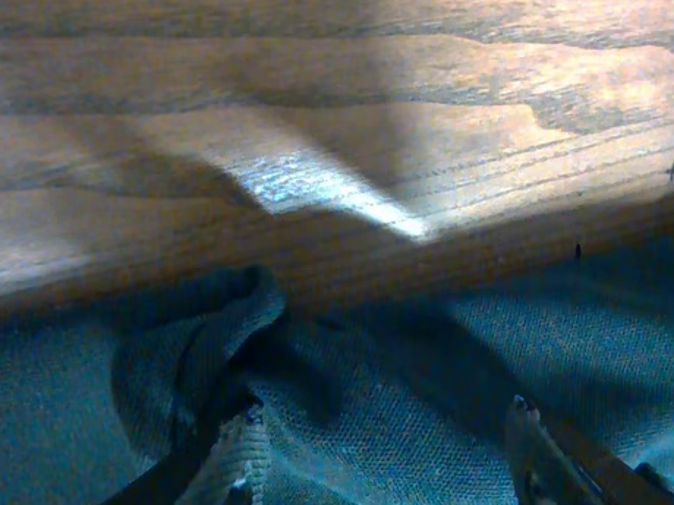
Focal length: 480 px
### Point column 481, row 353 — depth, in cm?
12.7 cm

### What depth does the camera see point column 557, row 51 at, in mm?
115 mm

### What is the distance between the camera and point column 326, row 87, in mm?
108 mm

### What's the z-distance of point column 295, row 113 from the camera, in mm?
109 mm

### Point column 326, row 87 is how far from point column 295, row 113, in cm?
0.9 cm

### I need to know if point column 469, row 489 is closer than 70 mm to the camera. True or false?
false

